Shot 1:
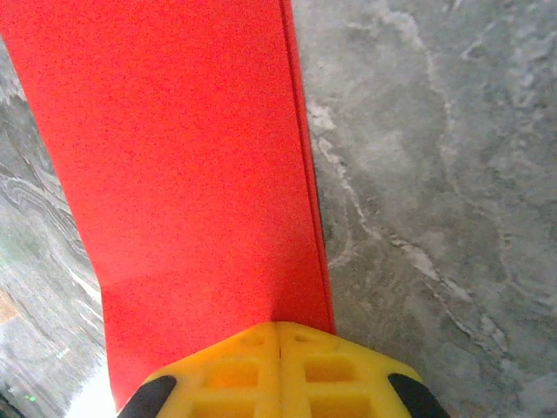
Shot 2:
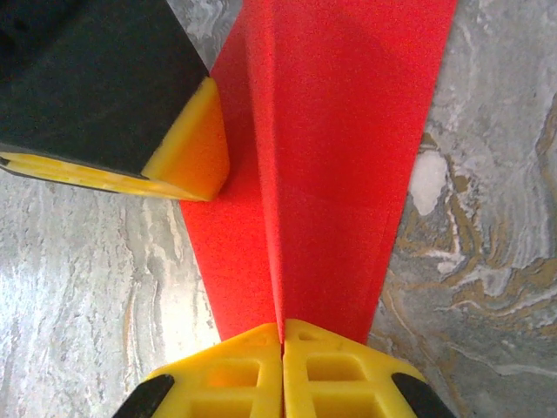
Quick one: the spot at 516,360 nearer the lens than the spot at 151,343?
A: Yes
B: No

A: Yes

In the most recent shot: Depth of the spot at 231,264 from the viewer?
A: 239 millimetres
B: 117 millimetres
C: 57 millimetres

B: 117 millimetres

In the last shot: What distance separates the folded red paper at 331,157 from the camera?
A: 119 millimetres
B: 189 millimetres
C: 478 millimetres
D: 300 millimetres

A: 119 millimetres

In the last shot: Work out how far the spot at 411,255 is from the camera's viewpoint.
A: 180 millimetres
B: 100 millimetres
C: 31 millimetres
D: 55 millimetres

B: 100 millimetres

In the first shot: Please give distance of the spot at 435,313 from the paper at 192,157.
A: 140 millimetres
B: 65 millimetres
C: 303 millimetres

B: 65 millimetres

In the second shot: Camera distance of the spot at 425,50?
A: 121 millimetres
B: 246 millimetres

A: 121 millimetres

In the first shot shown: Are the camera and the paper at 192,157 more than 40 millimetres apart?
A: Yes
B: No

A: Yes

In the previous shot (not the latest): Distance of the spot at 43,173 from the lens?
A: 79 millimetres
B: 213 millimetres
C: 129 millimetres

C: 129 millimetres

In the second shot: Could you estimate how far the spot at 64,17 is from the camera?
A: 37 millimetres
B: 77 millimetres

B: 77 millimetres

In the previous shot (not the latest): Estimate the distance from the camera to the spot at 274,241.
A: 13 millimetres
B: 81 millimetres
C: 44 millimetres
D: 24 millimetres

B: 81 millimetres

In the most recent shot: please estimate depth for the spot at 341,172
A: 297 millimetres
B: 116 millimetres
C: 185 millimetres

B: 116 millimetres

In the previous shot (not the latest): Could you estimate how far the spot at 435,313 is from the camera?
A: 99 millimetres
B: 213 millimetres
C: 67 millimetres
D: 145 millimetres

C: 67 millimetres

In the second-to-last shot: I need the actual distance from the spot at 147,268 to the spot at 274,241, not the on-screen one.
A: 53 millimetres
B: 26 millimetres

A: 53 millimetres

